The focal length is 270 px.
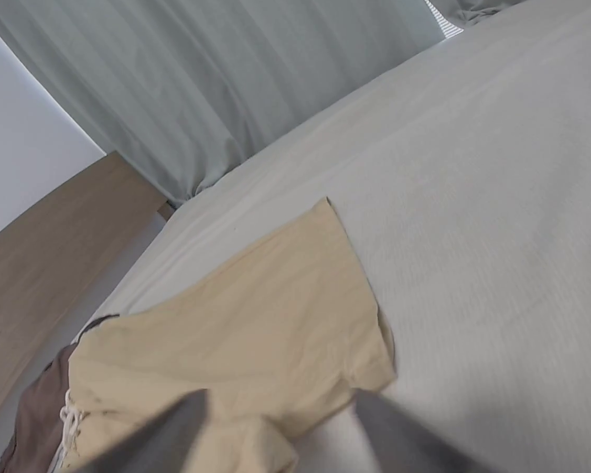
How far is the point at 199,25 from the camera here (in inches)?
33.48

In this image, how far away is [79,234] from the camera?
91.9 cm

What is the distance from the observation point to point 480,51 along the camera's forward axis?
0.426 m

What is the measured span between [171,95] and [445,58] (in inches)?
41.26

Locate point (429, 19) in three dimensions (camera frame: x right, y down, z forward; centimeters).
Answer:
(46.3, -74.3, 73.7)

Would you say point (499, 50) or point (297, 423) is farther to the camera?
point (499, 50)

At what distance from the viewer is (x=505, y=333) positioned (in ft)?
0.340

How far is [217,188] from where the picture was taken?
3.390 ft

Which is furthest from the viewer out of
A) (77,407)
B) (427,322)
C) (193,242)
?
(193,242)

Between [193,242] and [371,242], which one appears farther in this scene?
[193,242]

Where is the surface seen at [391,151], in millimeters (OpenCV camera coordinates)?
(120, -105, 324)

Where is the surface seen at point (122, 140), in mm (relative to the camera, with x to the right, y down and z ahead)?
(-864, -497, 1188)

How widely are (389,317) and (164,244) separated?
858mm

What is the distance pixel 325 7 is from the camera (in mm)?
780

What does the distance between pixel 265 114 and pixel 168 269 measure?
771 millimetres

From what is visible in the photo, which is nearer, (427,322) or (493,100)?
(427,322)

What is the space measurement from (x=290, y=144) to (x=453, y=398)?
2.569 feet

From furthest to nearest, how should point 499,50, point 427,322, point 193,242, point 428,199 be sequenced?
point 193,242
point 499,50
point 428,199
point 427,322

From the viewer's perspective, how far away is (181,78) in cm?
98.0

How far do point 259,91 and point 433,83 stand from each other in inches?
29.71

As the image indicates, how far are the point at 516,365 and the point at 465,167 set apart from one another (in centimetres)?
17.5

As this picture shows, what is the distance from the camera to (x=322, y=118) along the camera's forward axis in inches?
32.71

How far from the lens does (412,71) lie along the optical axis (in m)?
0.610
